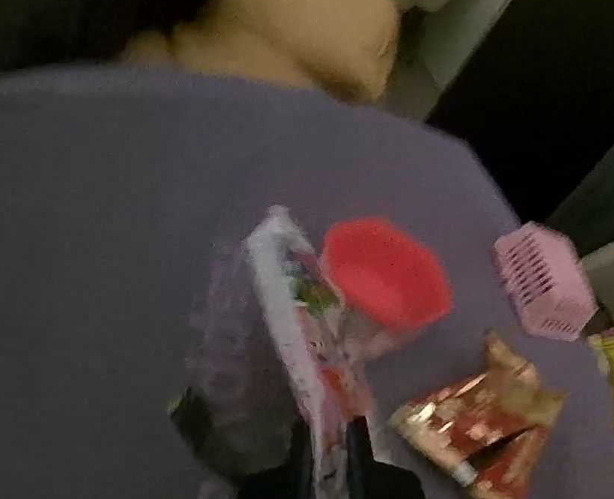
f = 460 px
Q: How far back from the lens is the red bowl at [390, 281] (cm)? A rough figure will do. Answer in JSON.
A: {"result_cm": 25}
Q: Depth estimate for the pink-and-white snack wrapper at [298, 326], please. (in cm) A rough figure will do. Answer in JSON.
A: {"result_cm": 12}
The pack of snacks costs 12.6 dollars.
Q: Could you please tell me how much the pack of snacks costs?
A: 12.6 dollars
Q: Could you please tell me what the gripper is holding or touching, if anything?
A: A colourful plastic wrapper
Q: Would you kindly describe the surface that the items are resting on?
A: A dark grey, rounded tabletop
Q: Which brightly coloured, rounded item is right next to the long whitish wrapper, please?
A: The red bowl or cup
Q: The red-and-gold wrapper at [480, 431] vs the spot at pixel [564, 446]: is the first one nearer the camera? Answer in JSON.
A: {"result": true}
